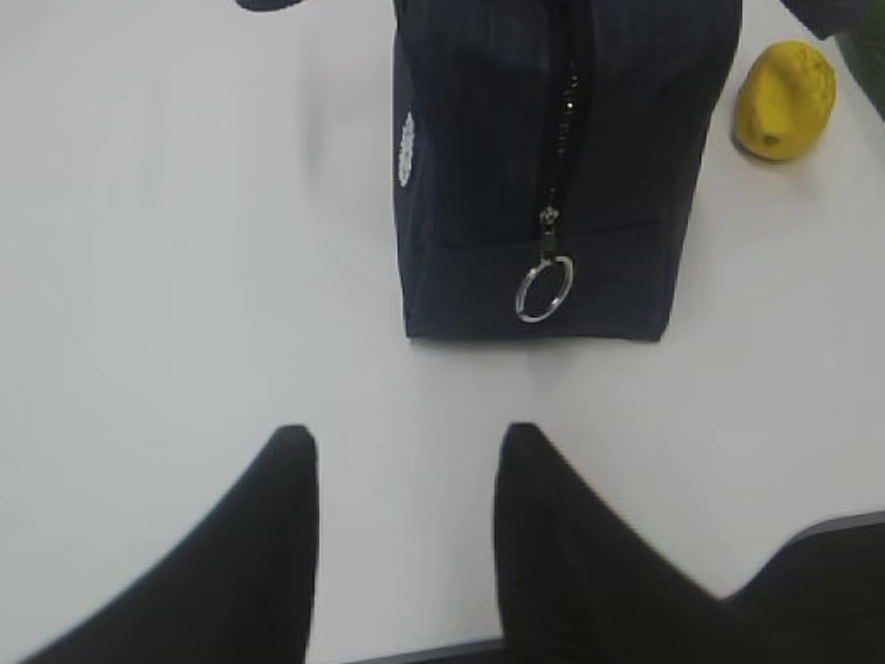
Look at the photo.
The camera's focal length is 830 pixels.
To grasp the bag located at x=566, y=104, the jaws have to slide right.
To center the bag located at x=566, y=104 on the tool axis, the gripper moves 2.2 inches right and 1.0 inches up.
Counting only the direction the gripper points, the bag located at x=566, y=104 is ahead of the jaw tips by 7.2 inches.
